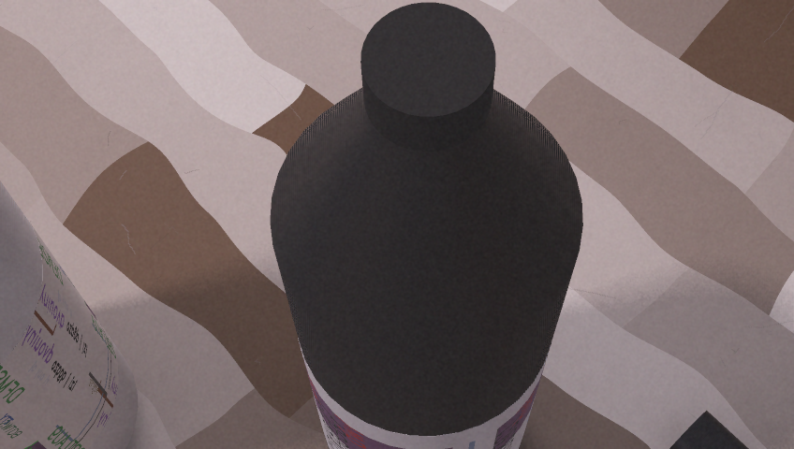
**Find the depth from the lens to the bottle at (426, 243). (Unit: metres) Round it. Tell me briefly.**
The bottle at (426, 243) sits about 0.29 m away.

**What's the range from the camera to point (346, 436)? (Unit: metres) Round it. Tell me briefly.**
It's 0.43 m away.

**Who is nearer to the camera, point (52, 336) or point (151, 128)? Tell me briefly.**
That would be point (52, 336).

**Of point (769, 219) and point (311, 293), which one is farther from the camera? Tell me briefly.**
Point (769, 219) is further.

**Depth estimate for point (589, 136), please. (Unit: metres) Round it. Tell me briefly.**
Roughly 0.61 m from the viewpoint.

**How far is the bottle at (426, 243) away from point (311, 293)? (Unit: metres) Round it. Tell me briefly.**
It comes to 0.04 m.

